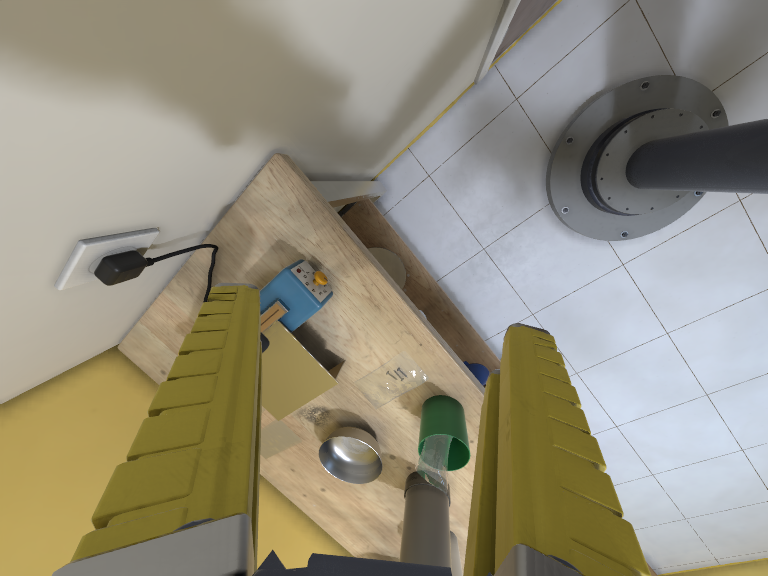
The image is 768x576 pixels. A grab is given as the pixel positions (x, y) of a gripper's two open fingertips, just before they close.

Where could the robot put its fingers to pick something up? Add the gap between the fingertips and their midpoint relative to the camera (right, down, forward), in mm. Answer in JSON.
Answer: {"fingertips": [[414, 424], [469, 423]], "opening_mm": 89, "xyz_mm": [96, 226, 452]}

